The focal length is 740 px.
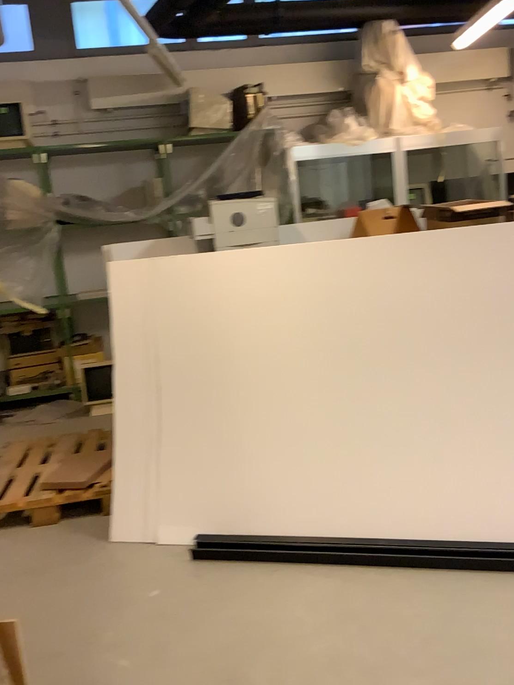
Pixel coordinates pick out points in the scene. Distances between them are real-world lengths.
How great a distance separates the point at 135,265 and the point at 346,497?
5.01ft

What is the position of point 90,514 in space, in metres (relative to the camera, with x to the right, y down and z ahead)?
(-0.89, 0.92, 4.01)

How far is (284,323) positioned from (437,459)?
922mm

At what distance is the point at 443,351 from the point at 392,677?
1370 mm

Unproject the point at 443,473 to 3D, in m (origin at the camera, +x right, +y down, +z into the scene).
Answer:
(0.82, 0.57, 3.22)

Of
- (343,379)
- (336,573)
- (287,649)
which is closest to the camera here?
(287,649)

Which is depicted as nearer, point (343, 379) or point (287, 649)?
point (287, 649)

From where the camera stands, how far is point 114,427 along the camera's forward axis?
12.1 feet

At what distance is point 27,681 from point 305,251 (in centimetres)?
205

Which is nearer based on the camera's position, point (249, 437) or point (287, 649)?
point (287, 649)

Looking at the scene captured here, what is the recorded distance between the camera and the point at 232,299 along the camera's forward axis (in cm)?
354

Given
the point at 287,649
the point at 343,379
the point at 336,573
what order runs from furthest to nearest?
the point at 343,379 → the point at 336,573 → the point at 287,649

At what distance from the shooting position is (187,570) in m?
3.27

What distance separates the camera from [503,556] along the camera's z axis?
119 inches

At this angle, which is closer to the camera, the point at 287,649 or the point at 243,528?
the point at 287,649

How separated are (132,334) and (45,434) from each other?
1692 millimetres

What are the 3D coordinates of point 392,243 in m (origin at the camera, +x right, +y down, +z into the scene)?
(0.60, -0.44, 3.26)

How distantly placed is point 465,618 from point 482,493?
2.10 ft

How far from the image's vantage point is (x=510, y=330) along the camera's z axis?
310cm

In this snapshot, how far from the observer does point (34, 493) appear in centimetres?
401

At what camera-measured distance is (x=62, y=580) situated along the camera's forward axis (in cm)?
328

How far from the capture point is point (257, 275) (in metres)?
3.48

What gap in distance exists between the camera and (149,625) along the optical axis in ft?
9.39
